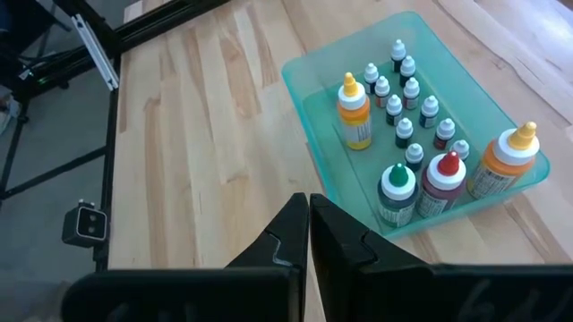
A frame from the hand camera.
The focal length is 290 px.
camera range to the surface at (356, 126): 0.328 m
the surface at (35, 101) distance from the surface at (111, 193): 2.663 m
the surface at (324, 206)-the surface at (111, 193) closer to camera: The surface at (324, 206)
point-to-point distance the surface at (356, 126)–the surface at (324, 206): 0.250 m
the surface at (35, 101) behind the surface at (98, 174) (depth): 0.637 m
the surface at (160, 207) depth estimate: 0.426 m
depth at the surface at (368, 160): 0.364 m
